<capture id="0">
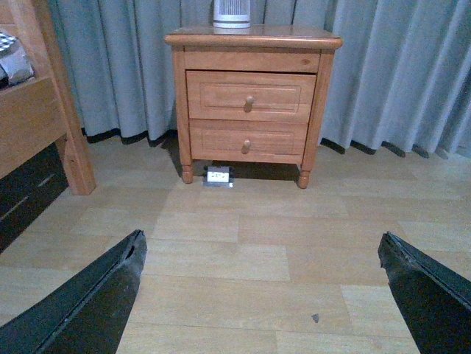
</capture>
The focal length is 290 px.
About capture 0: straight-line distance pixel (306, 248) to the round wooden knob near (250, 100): 45.5 cm
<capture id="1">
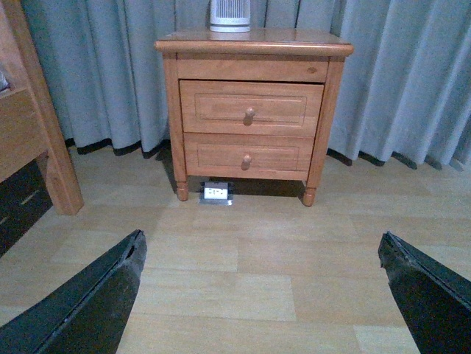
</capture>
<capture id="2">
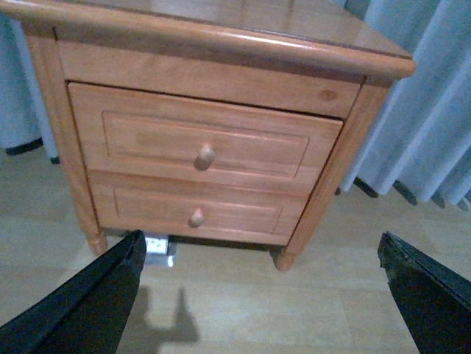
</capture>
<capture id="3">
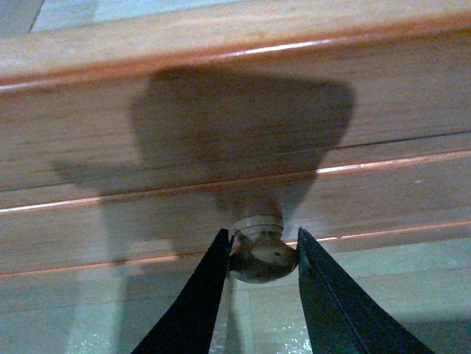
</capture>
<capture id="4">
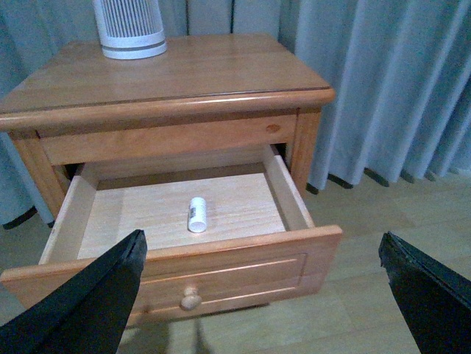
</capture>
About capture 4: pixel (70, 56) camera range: 57.4 cm
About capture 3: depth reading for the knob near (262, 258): 8.9 cm
